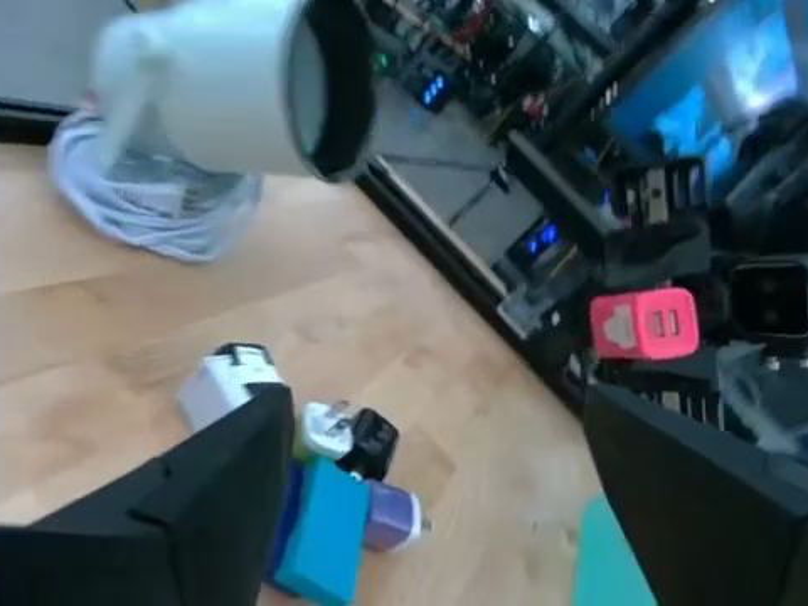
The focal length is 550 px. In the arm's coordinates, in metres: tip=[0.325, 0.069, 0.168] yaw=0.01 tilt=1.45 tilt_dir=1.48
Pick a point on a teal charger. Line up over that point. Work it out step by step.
Teal charger: pixel (320, 561)
Where the gripper would land: below the image
Error right in the image ≈ 0.065 m
Error up in the image ≈ 0.071 m
Image right, in the arm's axes = (cos(yaw), sin(yaw)) = (cos(0.01), sin(0.01)) = (1.000, 0.010)
Image up, in the arm's axes = (-sin(yaw), cos(yaw)) = (-0.010, 1.000)
Move = error right × image right + error up × image up = 0.065 × (1.000, 0.010) + 0.071 × (-0.010, 1.000) = (0.064, 0.072) m
New position = tip + move = (0.325, 0.069) + (0.064, 0.072) = (0.389, 0.141) m
Length of the move = √(0.064² + 0.072²) = 0.096 m
Already lined up (within 0.02 m)? 0.096 ≥ 0.02, so no
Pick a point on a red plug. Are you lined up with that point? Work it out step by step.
Red plug: pixel (645, 327)
Where the gripper would land: below the image
Error right in the image ≈ 0.128 m
Error up in the image ≈ 0.137 m
Image right, in the arm's axes = (cos(yaw), sin(yaw)) = (cos(0.01), sin(0.01)) = (1.000, 0.010)
Image up, in the arm's axes = (-sin(yaw), cos(yaw)) = (-0.010, 1.000)
Move = error right × image right + error up × image up = 0.128 × (1.000, 0.010) + 0.137 × (-0.010, 1.000) = (0.127, 0.138) m
New position = tip + move = (0.325, 0.069) + (0.127, 0.138) = (0.452, 0.207) m
Length of the move = √(0.127² + 0.138²) = 0.188 m
Lined up (within 0.02 m)? 0.188 ≥ 0.02, so no
